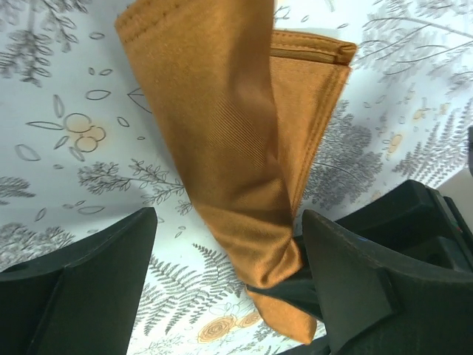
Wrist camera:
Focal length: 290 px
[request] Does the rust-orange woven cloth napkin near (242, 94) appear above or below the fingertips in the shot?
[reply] above
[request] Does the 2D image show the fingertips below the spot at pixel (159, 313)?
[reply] no
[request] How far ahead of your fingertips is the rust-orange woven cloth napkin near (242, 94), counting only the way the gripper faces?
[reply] 0.013 meters
